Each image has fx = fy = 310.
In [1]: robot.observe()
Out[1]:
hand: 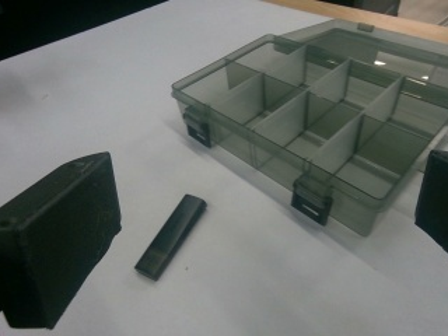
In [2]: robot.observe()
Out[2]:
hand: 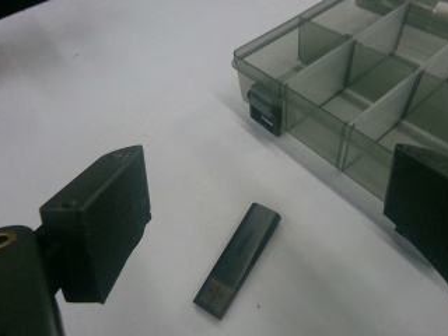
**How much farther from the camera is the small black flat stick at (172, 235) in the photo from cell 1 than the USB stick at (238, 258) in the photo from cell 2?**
43 mm

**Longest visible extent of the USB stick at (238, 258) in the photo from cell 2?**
Around 59 mm

